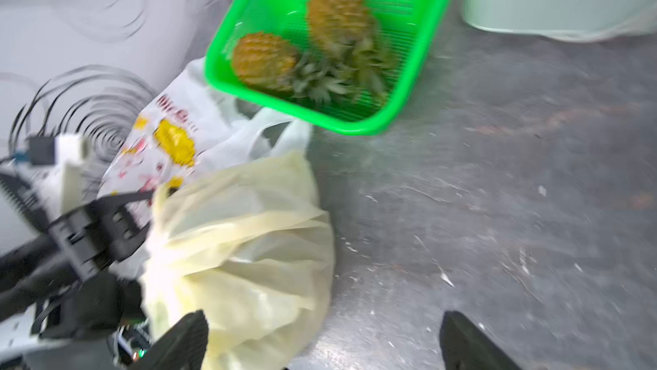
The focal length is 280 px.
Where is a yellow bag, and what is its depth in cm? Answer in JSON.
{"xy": [241, 248], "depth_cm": 23.8}
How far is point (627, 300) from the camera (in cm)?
27.9
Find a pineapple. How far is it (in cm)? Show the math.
Position in the image: (341, 24)
Endpoints: (330, 57), (378, 27)
Size in pixels = sqrt((378 - 330)**2 + (57 - 27)**2) = 57 px
Actual size ~ 7.5 cm
Distance = focal length * actual size / size in pixels = 280 * 7.5 / 57 = 36.8 cm
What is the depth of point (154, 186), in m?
0.549
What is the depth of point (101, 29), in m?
0.612
